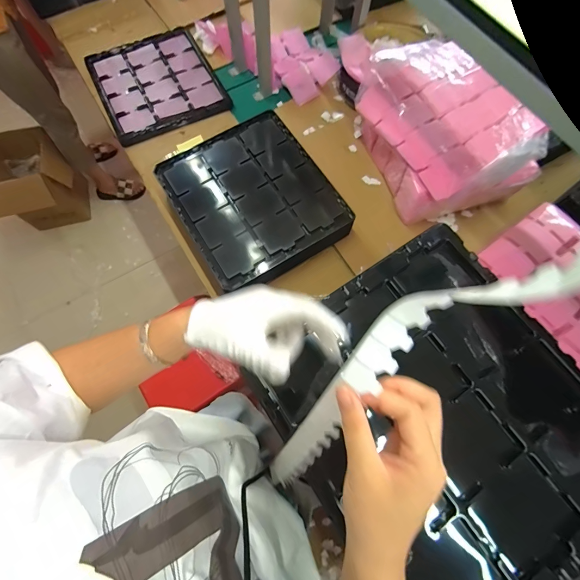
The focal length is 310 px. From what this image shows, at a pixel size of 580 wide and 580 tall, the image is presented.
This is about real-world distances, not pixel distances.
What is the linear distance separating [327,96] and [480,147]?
506 millimetres

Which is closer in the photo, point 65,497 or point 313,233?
point 65,497

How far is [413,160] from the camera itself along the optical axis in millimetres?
723

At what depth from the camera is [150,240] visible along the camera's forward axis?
1770 mm

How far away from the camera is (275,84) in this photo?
99.9 cm

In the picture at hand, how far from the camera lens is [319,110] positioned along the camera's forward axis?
3.180ft

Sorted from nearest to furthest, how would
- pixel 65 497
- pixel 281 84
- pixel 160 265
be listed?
pixel 65 497 → pixel 281 84 → pixel 160 265

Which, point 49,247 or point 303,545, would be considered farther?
point 49,247

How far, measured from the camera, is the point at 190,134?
0.934 meters

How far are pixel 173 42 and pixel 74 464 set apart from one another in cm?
132.3

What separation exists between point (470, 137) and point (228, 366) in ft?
2.822

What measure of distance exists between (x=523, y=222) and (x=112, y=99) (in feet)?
3.873

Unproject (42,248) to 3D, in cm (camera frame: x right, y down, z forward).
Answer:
(-142.4, -23.6, 180.2)

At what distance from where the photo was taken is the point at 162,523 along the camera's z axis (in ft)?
0.760

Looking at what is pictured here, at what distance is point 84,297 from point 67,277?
0.590ft

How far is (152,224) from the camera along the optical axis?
70.00 inches

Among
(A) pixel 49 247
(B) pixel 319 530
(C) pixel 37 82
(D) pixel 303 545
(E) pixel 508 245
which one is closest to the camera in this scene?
(D) pixel 303 545

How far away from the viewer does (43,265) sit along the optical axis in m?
1.743

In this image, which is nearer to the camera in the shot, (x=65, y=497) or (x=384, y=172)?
(x=65, y=497)

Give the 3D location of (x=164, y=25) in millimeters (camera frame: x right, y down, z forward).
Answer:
(-465, -979, 1160)

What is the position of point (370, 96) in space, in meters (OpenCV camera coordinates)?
(0.204, -0.488, 0.789)

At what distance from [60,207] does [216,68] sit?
116.2cm

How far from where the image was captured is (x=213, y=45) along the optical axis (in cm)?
106.2
